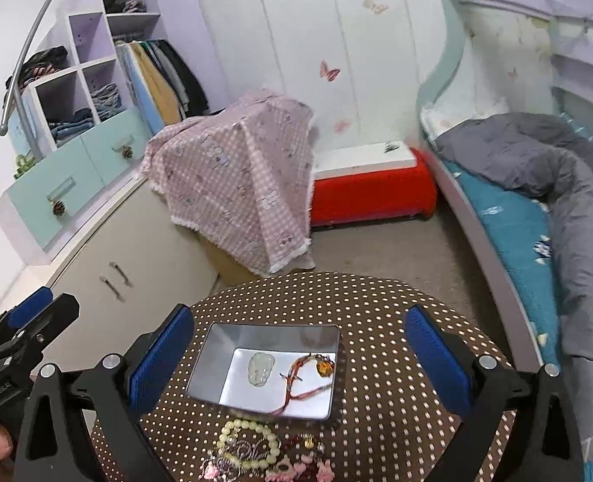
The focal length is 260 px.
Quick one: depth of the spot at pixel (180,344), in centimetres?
~9.3 centimetres.
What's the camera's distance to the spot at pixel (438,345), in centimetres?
~7.6 centimetres.
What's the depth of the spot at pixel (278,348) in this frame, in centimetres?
~29.1 centimetres.
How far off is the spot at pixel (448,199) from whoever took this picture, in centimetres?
~111.8 centimetres.
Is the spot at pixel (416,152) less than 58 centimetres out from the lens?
No.
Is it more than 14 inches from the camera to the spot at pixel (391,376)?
No.
